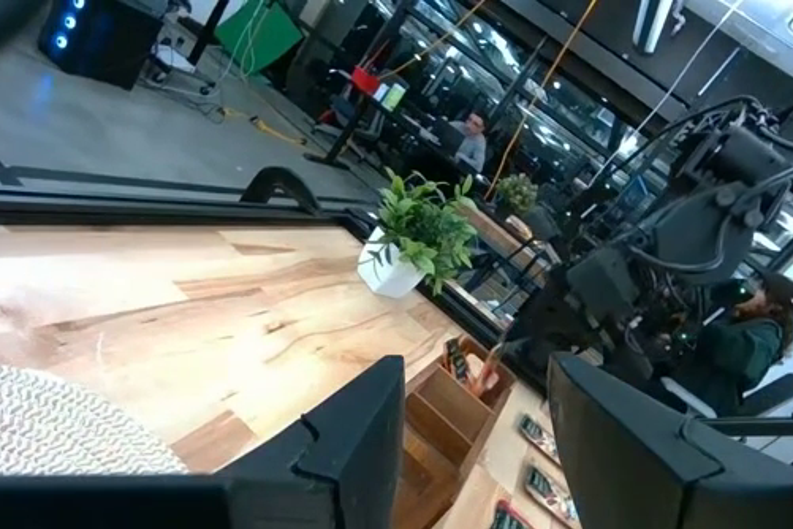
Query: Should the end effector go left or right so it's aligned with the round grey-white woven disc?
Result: left
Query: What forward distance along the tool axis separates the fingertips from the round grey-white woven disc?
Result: 10.2 centimeters
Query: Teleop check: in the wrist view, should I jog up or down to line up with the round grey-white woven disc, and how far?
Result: down by 8.1 centimeters
